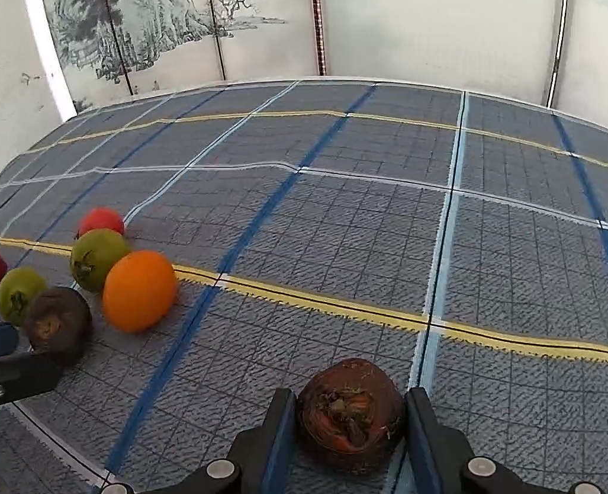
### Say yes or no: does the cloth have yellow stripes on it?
Yes, it does

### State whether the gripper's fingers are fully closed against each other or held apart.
Held apart, around an object

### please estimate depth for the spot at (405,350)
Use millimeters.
I'd say 134 millimetres.

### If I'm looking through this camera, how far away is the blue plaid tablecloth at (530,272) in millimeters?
Close to 155 millimetres.

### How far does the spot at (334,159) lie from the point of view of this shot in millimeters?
It's 258 millimetres away.

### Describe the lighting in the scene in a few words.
Fairly bright and even

